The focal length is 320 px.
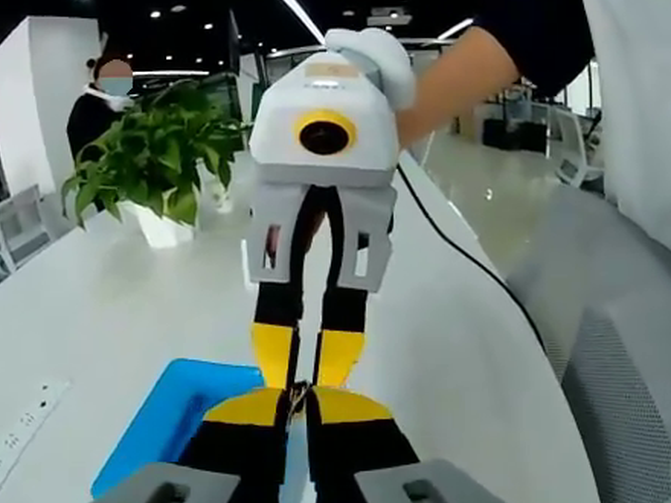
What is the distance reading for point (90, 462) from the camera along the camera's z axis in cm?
19.3

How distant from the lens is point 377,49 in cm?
13.7

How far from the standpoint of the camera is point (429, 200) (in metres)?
0.726

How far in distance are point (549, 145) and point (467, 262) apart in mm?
5717

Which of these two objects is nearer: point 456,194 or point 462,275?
point 462,275

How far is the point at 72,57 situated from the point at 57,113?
0.679 metres

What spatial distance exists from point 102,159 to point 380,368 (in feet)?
1.902

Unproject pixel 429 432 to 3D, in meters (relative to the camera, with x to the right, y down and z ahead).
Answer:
(0.086, 0.156, 0.241)

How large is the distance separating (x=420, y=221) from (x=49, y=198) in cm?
300.4

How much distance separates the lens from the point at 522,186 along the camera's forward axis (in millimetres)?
3355

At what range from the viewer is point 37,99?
5.464 feet

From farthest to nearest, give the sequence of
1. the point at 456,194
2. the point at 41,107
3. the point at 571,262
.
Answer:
the point at 456,194, the point at 41,107, the point at 571,262

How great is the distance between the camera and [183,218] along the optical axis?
550mm

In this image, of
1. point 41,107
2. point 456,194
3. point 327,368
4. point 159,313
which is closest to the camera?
point 327,368

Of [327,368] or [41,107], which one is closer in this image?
[327,368]

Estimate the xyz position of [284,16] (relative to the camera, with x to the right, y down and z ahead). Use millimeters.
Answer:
(-685, -3720, 4053)

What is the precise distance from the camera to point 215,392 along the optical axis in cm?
28.0

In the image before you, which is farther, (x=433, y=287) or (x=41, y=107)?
(x=41, y=107)

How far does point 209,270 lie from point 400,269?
31.7 cm

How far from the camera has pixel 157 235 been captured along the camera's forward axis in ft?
2.015

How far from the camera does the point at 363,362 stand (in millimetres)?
326

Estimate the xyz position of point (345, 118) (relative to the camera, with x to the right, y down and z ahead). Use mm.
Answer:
(5, -58, 132)

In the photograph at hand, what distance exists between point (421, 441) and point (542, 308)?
24.1cm
